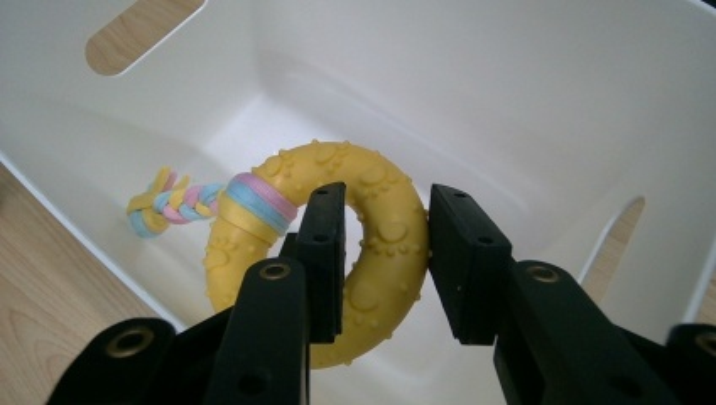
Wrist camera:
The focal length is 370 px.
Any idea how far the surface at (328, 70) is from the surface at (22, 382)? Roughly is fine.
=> 289 mm
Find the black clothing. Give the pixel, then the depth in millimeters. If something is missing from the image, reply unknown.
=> unknown
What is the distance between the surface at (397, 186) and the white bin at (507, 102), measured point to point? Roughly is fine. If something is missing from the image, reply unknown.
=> 139 mm
